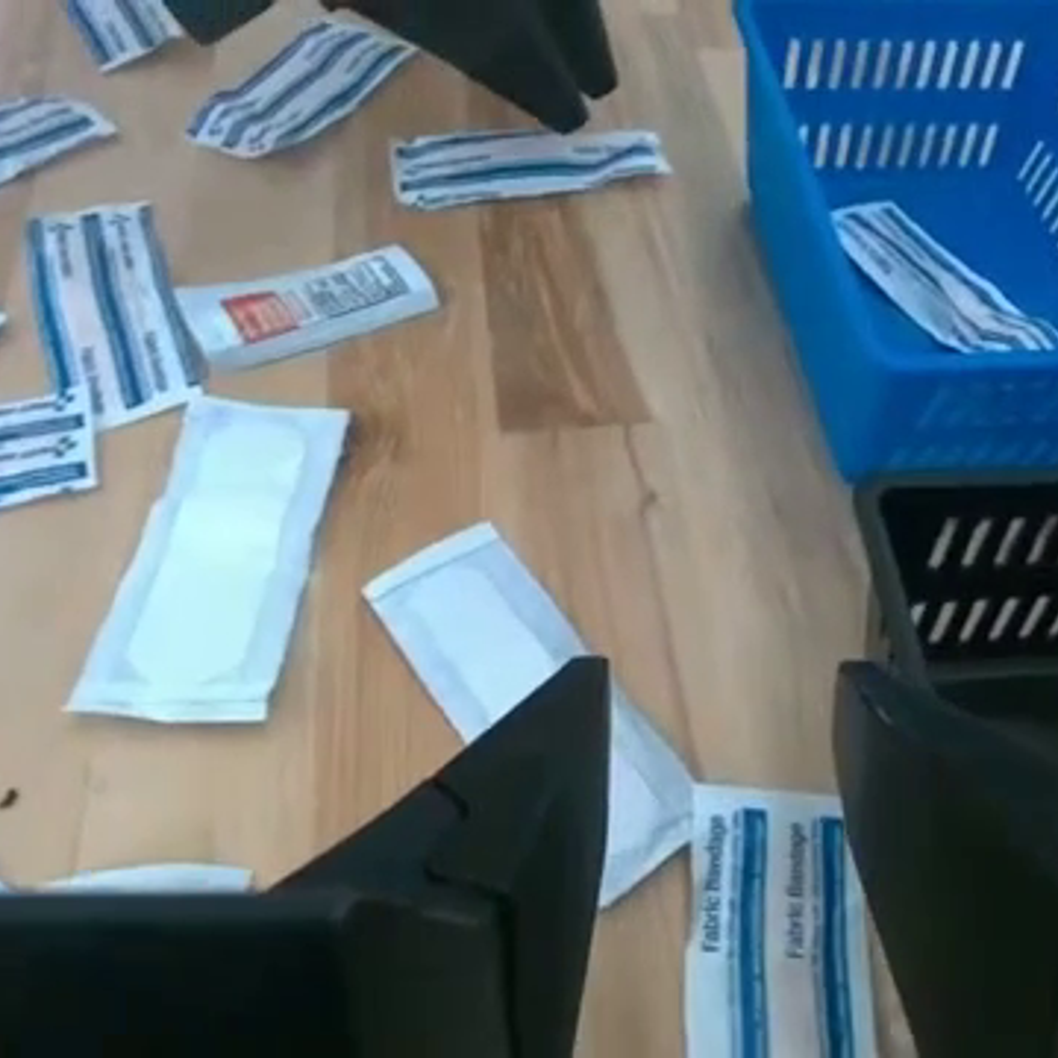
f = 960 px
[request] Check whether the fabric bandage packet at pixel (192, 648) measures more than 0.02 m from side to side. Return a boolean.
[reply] True
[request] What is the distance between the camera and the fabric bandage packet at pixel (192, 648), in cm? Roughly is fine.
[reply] 20 cm.
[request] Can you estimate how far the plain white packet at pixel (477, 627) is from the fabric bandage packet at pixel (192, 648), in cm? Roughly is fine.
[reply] 6 cm.
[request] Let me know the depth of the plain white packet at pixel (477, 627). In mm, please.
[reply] 209 mm.
